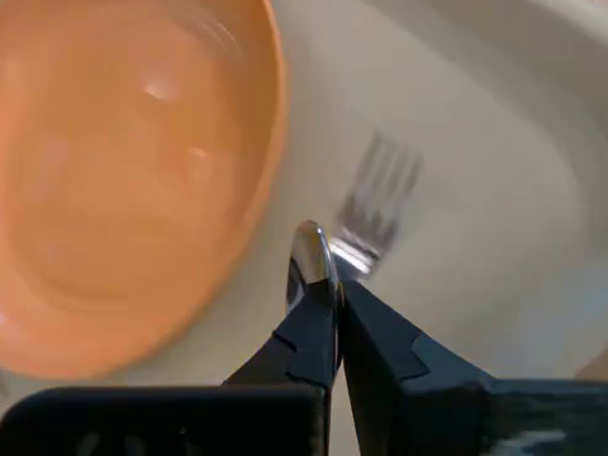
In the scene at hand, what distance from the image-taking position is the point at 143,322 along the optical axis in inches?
8.22

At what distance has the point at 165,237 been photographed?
0.717 feet

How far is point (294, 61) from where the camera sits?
0.707 ft

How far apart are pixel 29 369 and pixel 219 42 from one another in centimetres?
19.5

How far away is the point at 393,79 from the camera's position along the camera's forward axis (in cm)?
19.5

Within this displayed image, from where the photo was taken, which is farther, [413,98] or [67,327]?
[67,327]

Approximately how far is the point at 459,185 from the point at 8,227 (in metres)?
0.265

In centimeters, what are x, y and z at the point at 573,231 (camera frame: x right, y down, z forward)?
(10.3, 0.1, 15.8)

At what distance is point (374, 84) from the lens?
0.198 metres

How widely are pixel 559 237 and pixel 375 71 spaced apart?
10.9cm

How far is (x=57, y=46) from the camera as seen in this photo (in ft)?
0.873

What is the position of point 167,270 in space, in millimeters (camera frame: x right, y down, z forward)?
(-71, 22, 214)

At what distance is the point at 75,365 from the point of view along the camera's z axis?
199mm

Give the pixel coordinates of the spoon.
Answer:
(309, 245)

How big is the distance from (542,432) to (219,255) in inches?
6.94

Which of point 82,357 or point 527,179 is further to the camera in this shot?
point 82,357

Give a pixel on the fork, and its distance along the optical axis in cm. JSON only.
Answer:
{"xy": [378, 209], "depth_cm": 18.7}

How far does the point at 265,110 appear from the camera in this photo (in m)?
0.198

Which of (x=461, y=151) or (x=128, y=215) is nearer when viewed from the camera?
(x=461, y=151)
